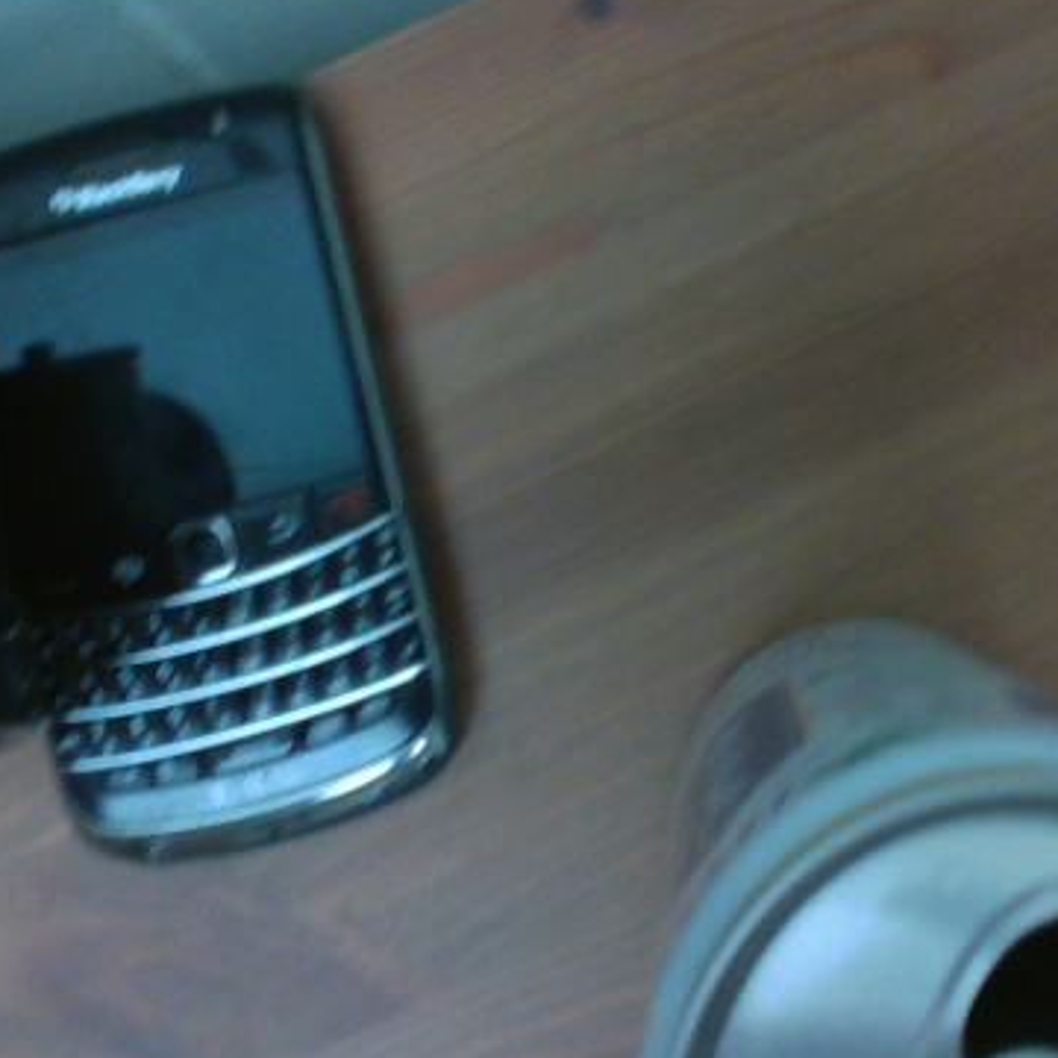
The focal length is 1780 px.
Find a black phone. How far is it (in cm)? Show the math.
Location: (227, 653)
Opposite edges: (109, 121), (268, 835)
Span in the image = √((268 − 109)² + (835 − 121)²) = 731 px
Actual span ≈ 11.6 cm
Distance = focal length × actual span / span in the image = 1780 × 11.6 / 731 = 28.2 cm
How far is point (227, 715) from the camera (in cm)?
27.7
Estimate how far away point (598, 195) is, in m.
0.291
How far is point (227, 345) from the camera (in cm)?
28.0
